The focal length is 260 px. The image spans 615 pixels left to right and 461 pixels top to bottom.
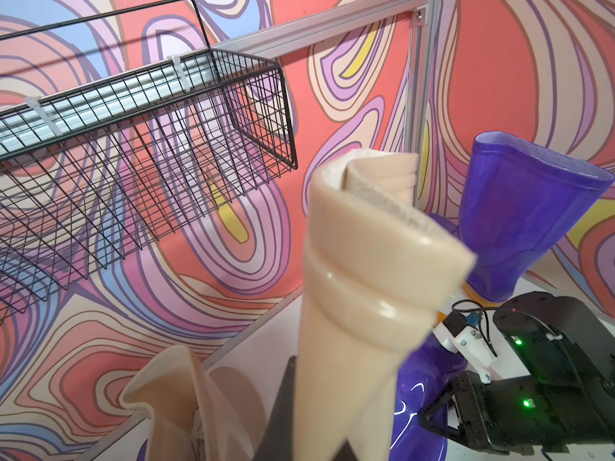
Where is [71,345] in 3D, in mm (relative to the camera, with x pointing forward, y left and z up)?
(376, 349, -160)

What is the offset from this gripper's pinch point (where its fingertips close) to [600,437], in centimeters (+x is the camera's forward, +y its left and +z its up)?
(12.6, -24.5, -11.2)

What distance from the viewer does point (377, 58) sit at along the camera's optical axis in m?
0.488

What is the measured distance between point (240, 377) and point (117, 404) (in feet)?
0.717

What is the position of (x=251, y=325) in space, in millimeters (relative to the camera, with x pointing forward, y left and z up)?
(571, 124, -197)

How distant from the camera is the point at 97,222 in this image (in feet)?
1.095

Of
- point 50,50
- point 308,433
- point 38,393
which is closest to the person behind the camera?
point 308,433

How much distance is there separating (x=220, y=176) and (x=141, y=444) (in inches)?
17.44

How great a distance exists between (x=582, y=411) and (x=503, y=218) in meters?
0.255

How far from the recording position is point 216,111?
0.364 m

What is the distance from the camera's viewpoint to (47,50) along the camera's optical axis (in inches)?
9.81

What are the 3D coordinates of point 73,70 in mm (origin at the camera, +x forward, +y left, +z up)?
(266, 248, 159)

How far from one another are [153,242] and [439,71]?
0.609 m

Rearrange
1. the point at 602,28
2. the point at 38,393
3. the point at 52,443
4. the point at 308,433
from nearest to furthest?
the point at 308,433 < the point at 602,28 < the point at 38,393 < the point at 52,443

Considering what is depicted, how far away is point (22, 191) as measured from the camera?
0.277 metres

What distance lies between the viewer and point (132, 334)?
426 mm

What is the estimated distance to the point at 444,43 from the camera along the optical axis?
0.493m

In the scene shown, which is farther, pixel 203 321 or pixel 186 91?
pixel 203 321

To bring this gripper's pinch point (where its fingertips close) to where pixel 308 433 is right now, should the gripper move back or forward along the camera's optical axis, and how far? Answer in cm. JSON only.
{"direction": "back", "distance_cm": 3.4}

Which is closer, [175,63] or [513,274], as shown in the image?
[175,63]

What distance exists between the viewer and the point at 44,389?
377 millimetres

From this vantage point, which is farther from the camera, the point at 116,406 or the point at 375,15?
the point at 116,406

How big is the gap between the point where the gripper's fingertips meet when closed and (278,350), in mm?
449

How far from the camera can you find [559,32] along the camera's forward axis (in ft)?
1.205

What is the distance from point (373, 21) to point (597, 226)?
489mm

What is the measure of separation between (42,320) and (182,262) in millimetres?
182

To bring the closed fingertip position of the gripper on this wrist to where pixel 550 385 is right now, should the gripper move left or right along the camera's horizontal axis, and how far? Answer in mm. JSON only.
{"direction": "right", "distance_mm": 228}
